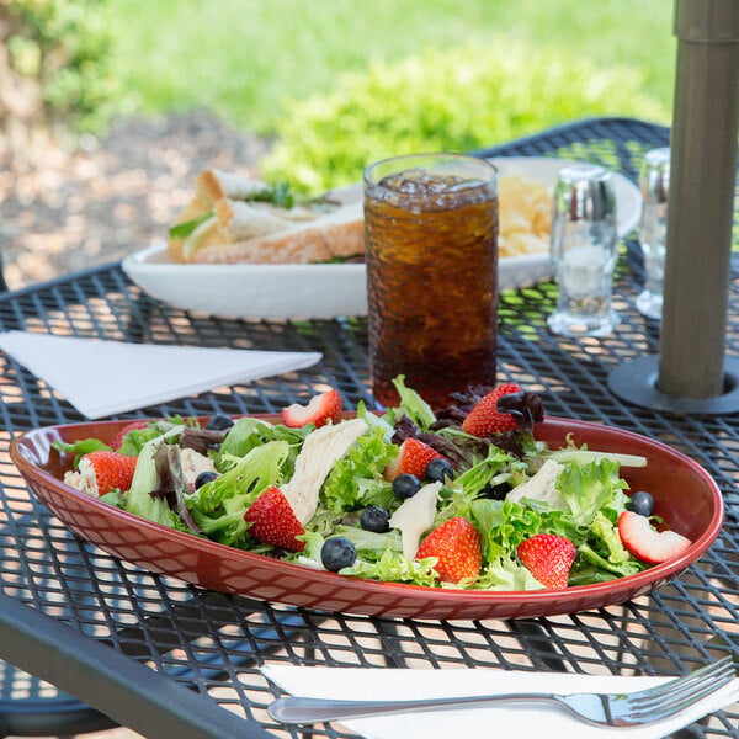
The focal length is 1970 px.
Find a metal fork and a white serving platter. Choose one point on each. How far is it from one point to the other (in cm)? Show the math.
Metal fork: at (578, 705), depth ≈ 85.4 cm
White serving platter: at (329, 278), depth ≈ 126.4 cm
Difference across the image ≈ 23.5 cm
Depth difference = 126.4 - 85.4 = 41.0 cm
Total distance = √(difference across the image² + depth difference²) = √(23.5² + 41.0²) = 47.3 cm
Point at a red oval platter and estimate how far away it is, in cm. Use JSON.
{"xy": [375, 597], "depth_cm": 91.3}
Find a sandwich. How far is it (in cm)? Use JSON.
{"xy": [264, 226], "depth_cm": 132.3}
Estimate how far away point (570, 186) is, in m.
1.246
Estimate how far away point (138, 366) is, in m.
1.217
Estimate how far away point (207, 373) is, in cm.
119.7
